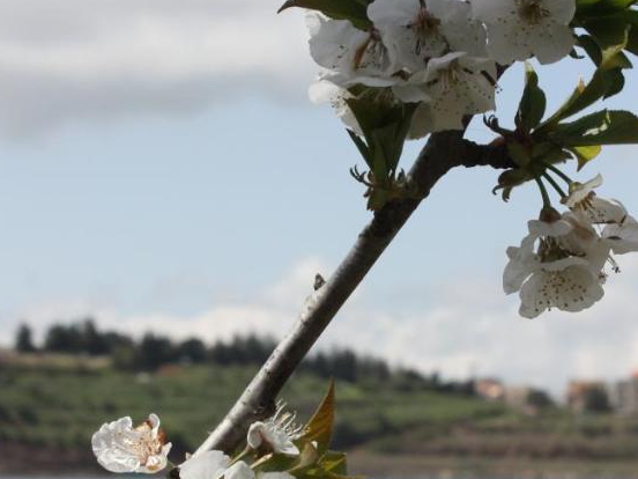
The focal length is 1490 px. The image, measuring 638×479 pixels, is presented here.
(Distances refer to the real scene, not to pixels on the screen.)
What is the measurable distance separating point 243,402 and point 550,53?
512 millimetres

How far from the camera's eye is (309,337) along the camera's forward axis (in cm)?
160

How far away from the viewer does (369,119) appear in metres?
1.69

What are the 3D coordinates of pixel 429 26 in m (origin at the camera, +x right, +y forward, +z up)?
(0.12, 1.66, 0.24)

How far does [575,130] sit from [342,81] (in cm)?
28

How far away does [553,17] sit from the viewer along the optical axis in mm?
1641

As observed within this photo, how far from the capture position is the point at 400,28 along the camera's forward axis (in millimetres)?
1633

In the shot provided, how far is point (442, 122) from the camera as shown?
168cm

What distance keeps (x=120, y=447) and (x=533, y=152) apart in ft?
1.96

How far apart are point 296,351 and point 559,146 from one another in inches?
16.5

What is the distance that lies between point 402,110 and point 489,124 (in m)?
0.12

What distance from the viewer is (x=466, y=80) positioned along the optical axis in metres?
1.66

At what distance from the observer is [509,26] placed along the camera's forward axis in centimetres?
164

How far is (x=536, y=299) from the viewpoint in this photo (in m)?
1.87

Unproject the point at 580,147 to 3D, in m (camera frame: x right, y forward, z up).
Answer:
(0.31, 1.77, 0.11)

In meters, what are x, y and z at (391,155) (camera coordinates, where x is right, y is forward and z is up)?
(0.08, 1.66, 0.09)

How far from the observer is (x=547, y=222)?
6.03ft

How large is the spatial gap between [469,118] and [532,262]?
25cm
